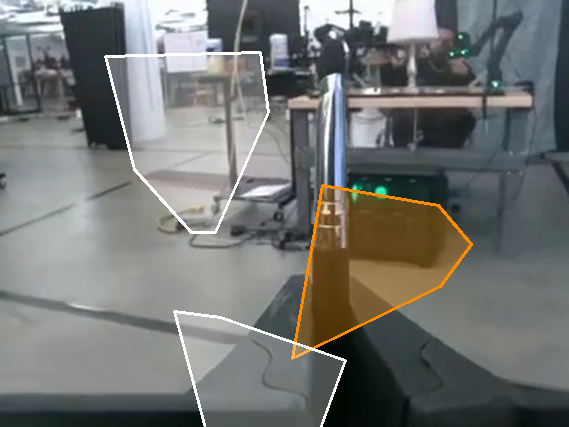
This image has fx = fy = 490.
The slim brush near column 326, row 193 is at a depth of 0.10 meters.
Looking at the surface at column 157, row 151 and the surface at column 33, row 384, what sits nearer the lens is the surface at column 33, row 384.
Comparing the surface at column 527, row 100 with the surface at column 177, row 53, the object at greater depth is the surface at column 177, row 53.
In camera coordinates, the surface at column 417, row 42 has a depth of 2.82 meters.
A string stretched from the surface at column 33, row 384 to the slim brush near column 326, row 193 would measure 1.97 meters.
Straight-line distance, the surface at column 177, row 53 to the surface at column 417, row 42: 3.47 meters.
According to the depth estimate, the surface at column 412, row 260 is 2.54 meters from the camera.
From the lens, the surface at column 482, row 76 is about 2.88 meters away.
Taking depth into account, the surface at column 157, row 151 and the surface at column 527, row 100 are 4.01 meters apart.
